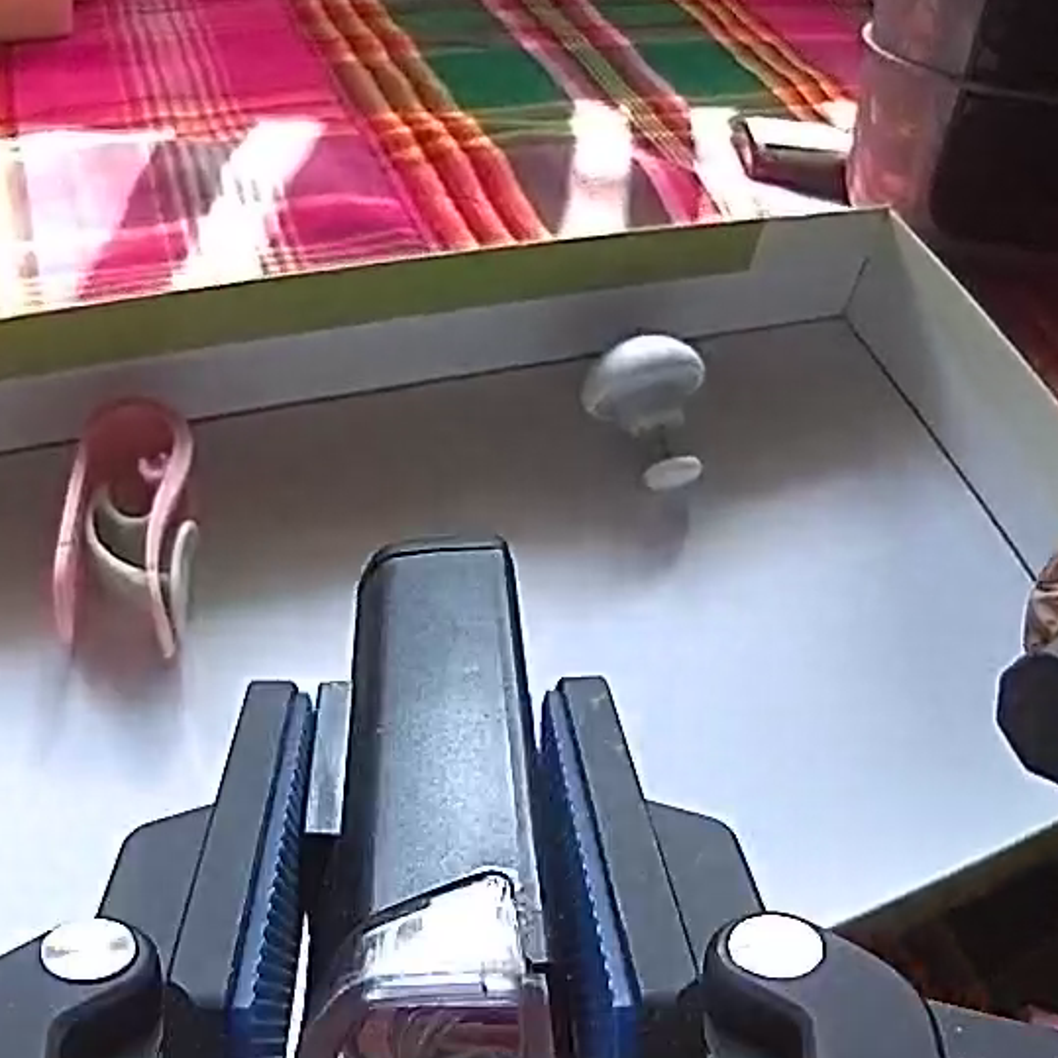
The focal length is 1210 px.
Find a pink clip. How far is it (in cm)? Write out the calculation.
Pixel: (124, 530)
Endpoints: (62, 518), (195, 533)
Apparent size = sqrt((195 - 62)**2 + (533 - 518)**2) = 134 px
Physical size ~ 2.4 cm
Distance = focal length * physical size / apparent size = 1210 * 2.4 / 134 = 21.7 cm
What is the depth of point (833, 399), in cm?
27.4
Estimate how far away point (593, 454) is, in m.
0.25
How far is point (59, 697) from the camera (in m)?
0.20
